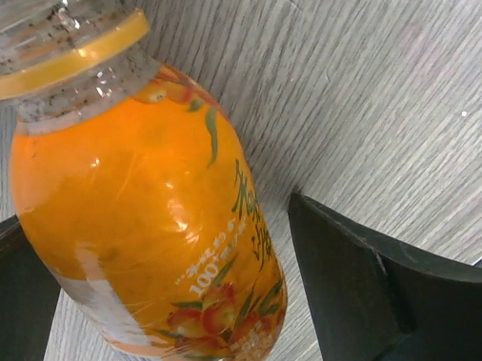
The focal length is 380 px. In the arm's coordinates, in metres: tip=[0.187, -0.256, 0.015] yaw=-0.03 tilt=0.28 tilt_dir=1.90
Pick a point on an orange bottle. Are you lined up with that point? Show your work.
Orange bottle: at (137, 205)
Going straight down, the gripper lands at: (182, 200)
Error right in the picture ≈ -0.003 m
Error up in the picture ≈ 0.046 m
Picture right, in the arm's axes = (cos(yaw), sin(yaw)) = (cos(-0.03), sin(-0.03)) = (1.000, -0.030)
Picture up, in the arm's axes = (-sin(yaw), cos(yaw)) = (0.030, 1.000)
Move = error right × picture right + error up × picture up = -0.003 × (1.000, -0.030) + 0.046 × (0.030, 1.000) = (-0.002, 0.046) m
New position = tip + move = (0.187, -0.256) + (-0.002, 0.046) = (0.185, -0.210) m
Length of the move = √((-0.002)² + 0.046²) = 0.046 m
Lined up (within 0.02 m)? 0.046 ≥ 0.02, so no
